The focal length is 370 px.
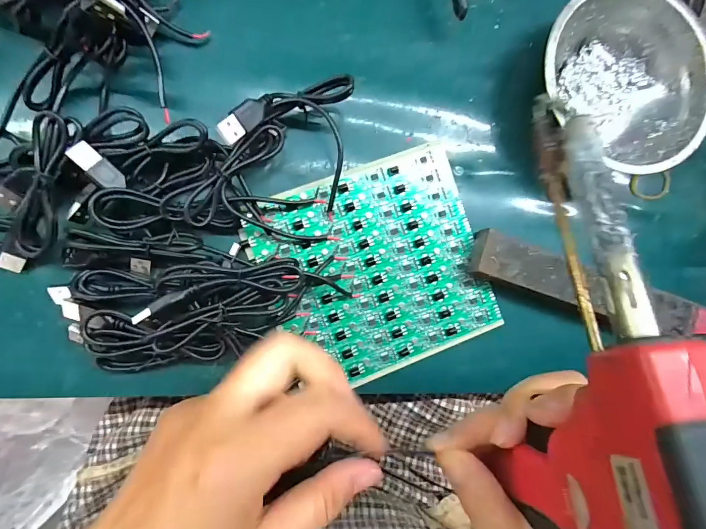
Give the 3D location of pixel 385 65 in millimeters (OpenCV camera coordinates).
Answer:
(22, -139, 266)

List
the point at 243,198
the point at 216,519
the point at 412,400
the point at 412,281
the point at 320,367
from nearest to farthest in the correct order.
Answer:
the point at 216,519 < the point at 320,367 < the point at 243,198 < the point at 412,281 < the point at 412,400

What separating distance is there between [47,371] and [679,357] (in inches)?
12.16

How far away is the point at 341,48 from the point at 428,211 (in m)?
0.13

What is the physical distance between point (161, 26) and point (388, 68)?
0.483ft

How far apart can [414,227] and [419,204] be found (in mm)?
17

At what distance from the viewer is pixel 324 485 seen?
154 mm

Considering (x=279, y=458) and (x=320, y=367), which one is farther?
(x=320, y=367)

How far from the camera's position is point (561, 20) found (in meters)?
0.24

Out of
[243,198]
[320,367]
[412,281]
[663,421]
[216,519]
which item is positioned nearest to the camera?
[663,421]

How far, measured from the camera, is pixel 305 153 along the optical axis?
25.9 centimetres

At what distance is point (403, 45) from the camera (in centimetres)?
26.9

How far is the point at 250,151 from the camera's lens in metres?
0.23

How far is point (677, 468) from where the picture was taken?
0.322 feet

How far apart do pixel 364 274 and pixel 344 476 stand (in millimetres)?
134

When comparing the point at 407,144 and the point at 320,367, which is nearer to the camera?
the point at 320,367

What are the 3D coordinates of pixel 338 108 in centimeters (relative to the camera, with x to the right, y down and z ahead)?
(-1.0, -10.7, 26.0)

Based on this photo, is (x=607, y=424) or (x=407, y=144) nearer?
(x=607, y=424)

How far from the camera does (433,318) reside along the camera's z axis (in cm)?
26.5

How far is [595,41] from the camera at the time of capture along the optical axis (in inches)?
11.25

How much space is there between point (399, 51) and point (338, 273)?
16.2 centimetres

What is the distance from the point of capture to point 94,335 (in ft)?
0.72

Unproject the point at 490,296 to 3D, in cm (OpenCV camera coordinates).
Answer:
(10.1, 2.4, 27.1)
